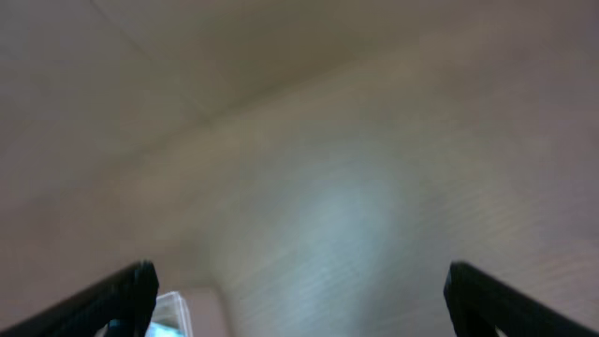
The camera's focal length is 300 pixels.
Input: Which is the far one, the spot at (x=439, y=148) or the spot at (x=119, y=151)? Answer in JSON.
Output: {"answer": "spot at (x=119, y=151)"}
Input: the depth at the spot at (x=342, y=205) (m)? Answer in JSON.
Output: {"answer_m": 0.426}
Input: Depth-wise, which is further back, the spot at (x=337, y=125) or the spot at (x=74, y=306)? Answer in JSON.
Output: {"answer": "spot at (x=337, y=125)"}
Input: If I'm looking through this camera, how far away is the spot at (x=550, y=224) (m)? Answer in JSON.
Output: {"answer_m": 0.373}
